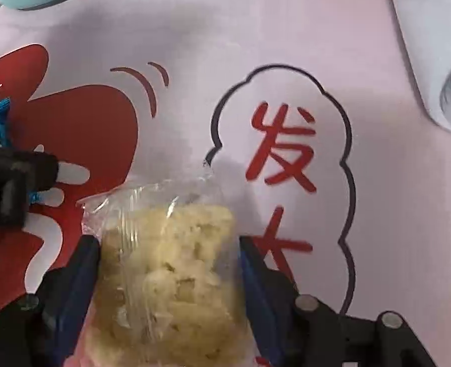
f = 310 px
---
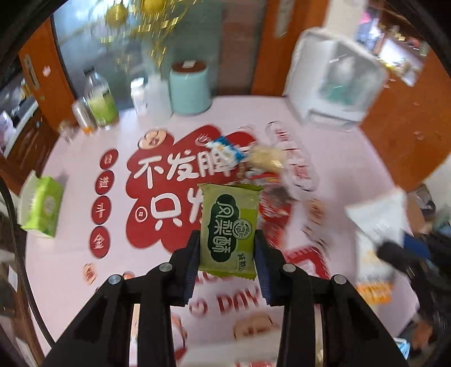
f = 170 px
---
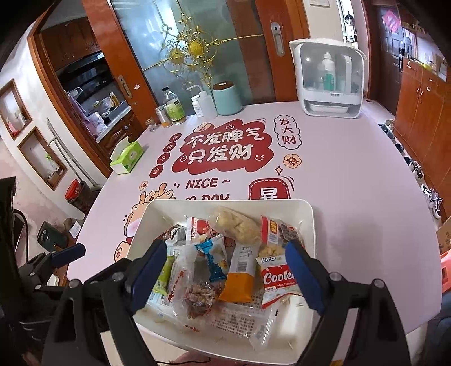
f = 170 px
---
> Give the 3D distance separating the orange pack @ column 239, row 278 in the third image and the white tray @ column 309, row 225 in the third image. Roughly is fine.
13 centimeters
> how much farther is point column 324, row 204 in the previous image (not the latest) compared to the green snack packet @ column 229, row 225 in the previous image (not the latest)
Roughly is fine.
22 centimeters
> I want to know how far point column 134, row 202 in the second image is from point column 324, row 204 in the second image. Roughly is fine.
39 centimeters
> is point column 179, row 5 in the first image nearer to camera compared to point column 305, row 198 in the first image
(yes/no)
No
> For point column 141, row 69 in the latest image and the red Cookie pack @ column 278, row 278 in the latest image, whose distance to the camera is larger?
Point column 141, row 69 in the latest image
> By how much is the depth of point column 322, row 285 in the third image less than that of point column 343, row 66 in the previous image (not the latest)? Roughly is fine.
22 centimeters
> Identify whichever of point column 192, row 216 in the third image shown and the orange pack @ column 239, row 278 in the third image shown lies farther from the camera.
Point column 192, row 216 in the third image shown
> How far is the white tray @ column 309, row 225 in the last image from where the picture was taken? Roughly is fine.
24 centimeters
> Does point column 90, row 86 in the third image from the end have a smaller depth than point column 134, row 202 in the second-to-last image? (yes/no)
Yes
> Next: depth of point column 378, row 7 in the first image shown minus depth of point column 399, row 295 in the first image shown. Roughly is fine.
8 centimeters
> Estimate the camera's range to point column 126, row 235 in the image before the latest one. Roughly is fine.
27 centimeters
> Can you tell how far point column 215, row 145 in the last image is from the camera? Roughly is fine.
55 centimeters
